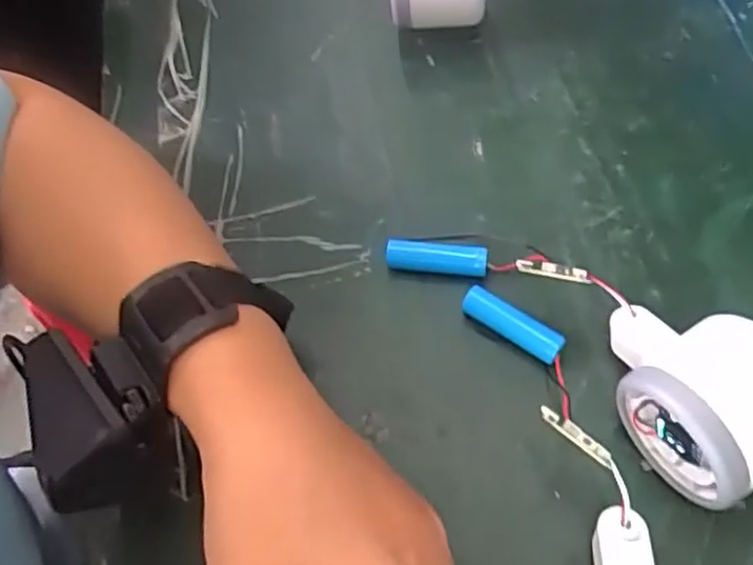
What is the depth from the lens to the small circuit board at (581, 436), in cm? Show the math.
Edges: (540, 407), (616, 467)
Real size across the view ~ 3.6 cm
Size in the image = sqrt((616 - 540)**2 + (467 - 407)**2) = 97 px
Focal length ~ 680 px
Distance from the camera = focal length * real size / size in the image = 680 * 3.6 / 97 = 25.2 cm
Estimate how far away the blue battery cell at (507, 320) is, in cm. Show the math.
Edges: (463, 296), (560, 353)
Real size across the view ~ 5.2 cm
Size in the image = sqrt((560 - 463)**2 + (353 - 296)**2) = 113 px
Distance from the camera = focal length * real size / size in the image = 680 * 5.2 / 113 = 31.3 cm
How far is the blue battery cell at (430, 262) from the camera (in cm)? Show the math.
Edges: (385, 253), (487, 263)
Real size across the view ~ 5.1 cm
Size in the image = sqrt((487 - 385)**2 + (263 - 253)**2) = 102 px
Distance from the camera = focal length * real size / size in the image = 680 * 5.1 / 102 = 34.0 cm
